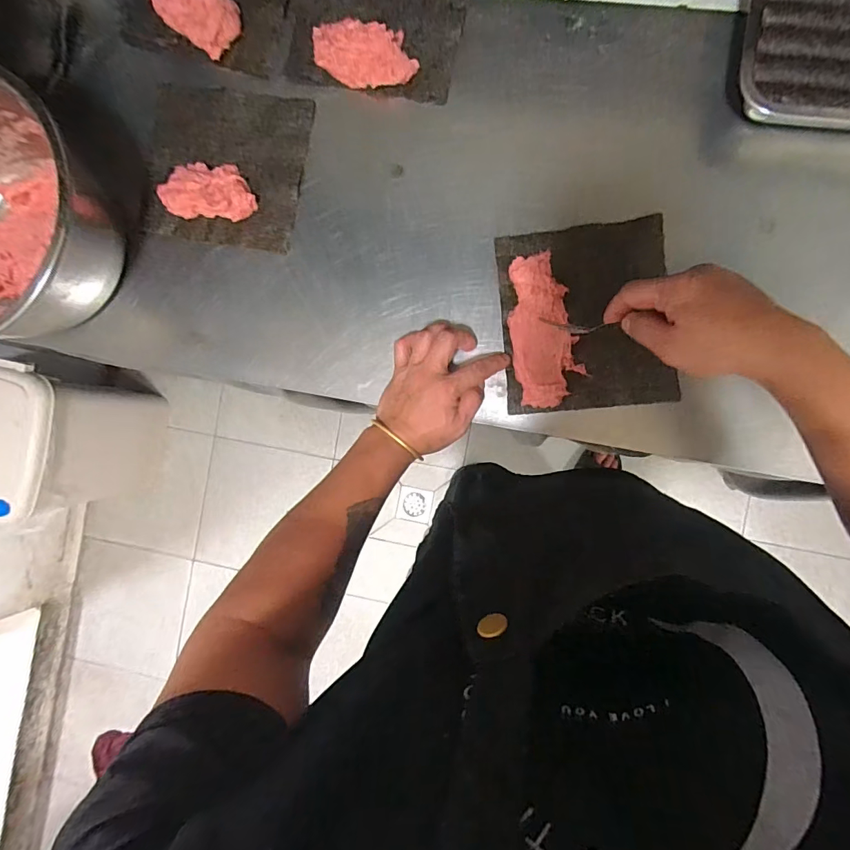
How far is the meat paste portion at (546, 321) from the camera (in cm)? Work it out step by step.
Opposite edges: (521, 255), (554, 408)
Physical size ≈ 17.1 cm
Size in the image = √((554 - 521)² + (408 - 255)²) = 157 px
Focal length ≈ 450 px
Depth = focal length · physical size / size in the image = 450 · 17.1 / 157 = 49.0 cm
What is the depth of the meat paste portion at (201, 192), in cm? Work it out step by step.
Opposite edges: (156, 191), (256, 196)
Physical size ≈ 11.8 cm
Size in the image = √((256 - 156)² + (196 - 191)²) = 100 px
Depth = focal length · physical size / size in the image = 450 · 11.8 / 100 = 53.1 cm
